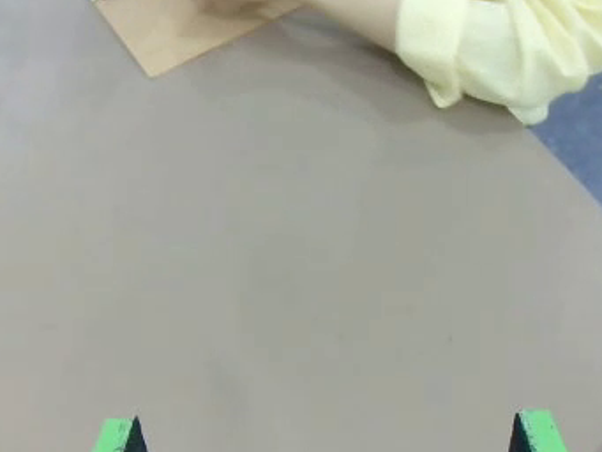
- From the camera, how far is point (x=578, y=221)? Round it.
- Looks like 55 centimeters.
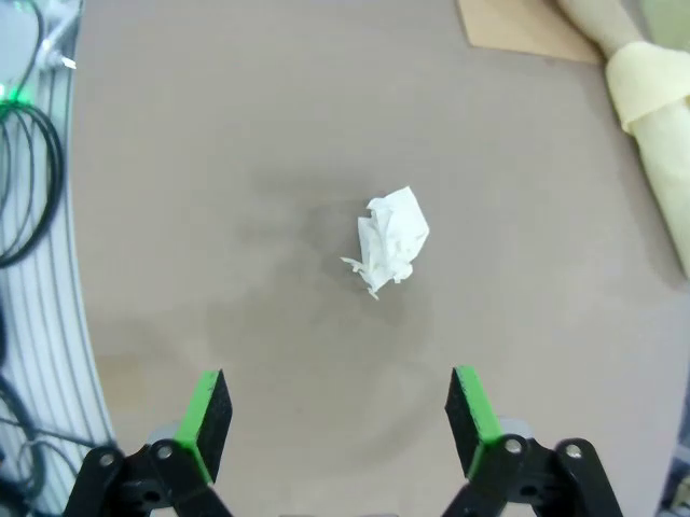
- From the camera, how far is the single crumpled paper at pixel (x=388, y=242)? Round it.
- Looks like 23 centimeters.
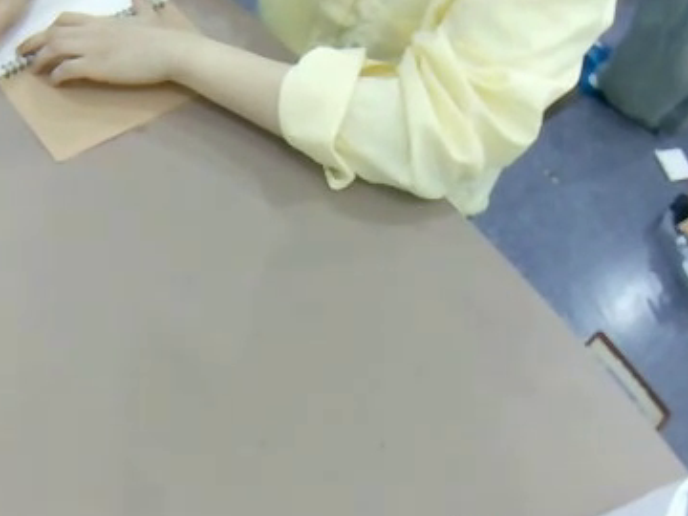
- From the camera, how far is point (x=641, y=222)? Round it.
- Looks like 197 centimeters.
